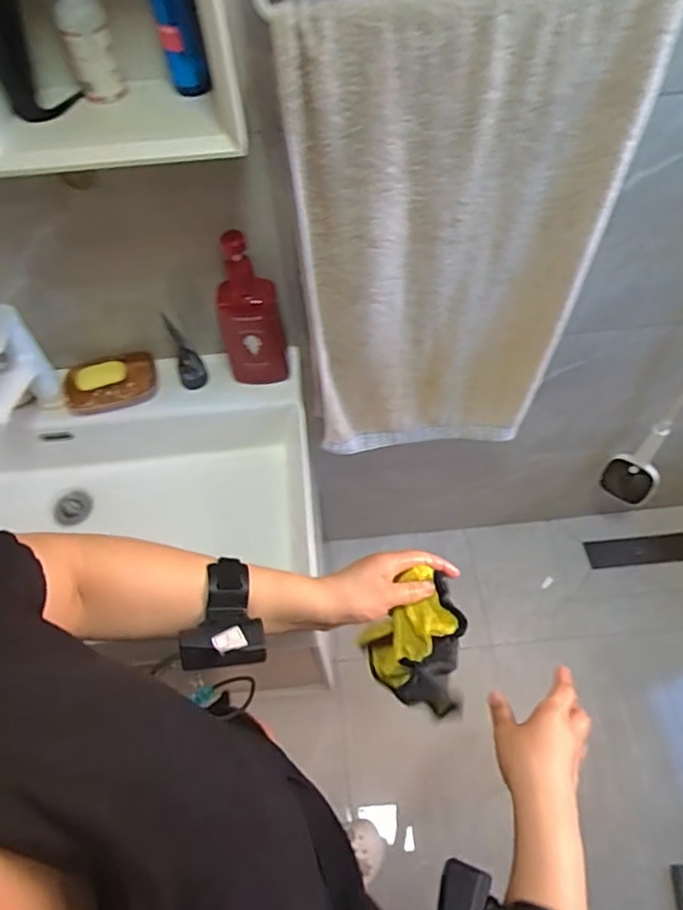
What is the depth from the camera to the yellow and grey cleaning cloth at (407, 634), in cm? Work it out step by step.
Edge pixels: (437, 571), (437, 719)
Physical size parallel to the image plane ~ 15.8 cm
Size in pixels = 719 - 571 = 148 px
Focal length ~ 580 px
Distance from the camera = focal length * physical size / size in pixels = 580 * 15.8 / 148 = 61.9 cm
